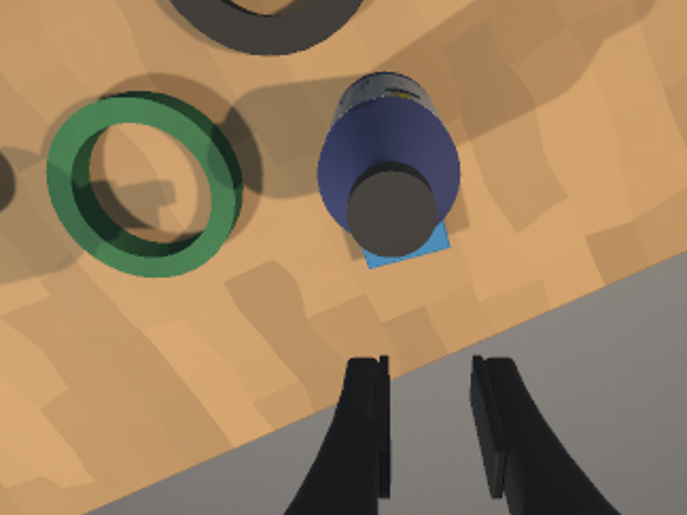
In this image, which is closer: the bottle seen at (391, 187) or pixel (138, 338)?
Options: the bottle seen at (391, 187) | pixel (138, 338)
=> the bottle seen at (391, 187)
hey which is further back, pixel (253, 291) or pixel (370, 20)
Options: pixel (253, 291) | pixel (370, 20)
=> pixel (253, 291)
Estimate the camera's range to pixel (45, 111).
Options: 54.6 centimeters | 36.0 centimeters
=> 36.0 centimeters
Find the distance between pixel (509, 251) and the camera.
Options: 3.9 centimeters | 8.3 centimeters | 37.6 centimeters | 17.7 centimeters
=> 37.6 centimeters
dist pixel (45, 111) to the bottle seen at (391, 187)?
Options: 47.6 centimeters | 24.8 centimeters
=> 24.8 centimeters
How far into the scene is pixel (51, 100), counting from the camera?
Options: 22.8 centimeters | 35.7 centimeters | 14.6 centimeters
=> 35.7 centimeters
